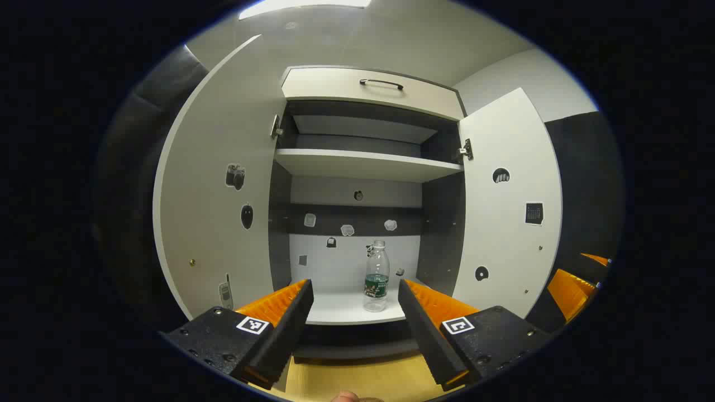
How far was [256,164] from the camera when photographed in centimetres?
25.6

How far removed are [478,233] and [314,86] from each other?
0.560m

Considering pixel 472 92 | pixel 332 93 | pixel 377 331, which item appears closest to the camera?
pixel 332 93

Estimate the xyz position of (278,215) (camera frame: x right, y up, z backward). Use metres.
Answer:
(-0.203, -0.034, -0.439)

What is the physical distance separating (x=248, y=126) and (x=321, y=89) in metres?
0.256

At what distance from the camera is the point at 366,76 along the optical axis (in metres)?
0.366

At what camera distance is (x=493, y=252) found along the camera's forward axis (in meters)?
0.269

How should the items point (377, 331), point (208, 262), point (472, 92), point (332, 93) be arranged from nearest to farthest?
point (208, 262) → point (332, 93) → point (377, 331) → point (472, 92)

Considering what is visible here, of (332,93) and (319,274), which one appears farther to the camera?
(319,274)

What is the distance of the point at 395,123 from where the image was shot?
488 millimetres

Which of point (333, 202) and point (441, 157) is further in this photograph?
point (333, 202)

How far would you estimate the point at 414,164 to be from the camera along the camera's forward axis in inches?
16.55

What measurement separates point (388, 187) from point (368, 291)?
40.2 centimetres

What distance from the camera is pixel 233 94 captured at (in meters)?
0.135

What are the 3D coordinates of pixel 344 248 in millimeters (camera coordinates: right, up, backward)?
(-37, -172, -594)

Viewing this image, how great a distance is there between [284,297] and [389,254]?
1.773 feet

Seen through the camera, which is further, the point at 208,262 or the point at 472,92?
the point at 472,92

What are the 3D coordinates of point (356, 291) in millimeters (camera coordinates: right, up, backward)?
(3, -321, -521)

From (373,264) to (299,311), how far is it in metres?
0.325

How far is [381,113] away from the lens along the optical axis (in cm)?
42.8

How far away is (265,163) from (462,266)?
19.93 inches

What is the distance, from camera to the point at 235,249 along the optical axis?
189 millimetres

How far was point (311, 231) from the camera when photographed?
58.8cm
